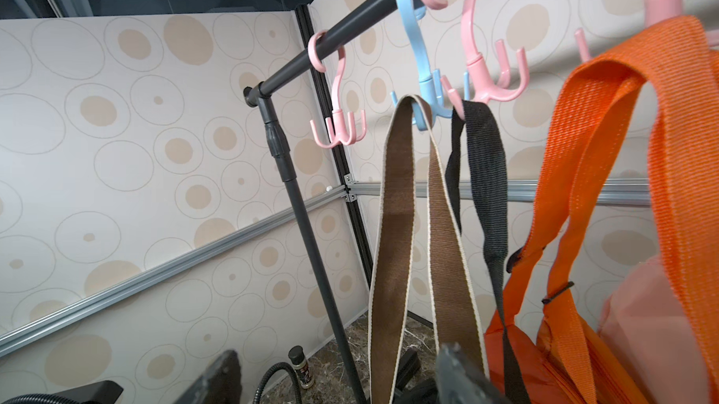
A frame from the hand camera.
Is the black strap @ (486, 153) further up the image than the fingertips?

Yes.

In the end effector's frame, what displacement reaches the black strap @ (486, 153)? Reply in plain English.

10.6 cm right, 3.6 cm up and 12.7 cm forward in the hand's frame.

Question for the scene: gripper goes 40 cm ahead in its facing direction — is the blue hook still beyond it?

No

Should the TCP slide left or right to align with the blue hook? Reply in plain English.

Right for the blue hook.

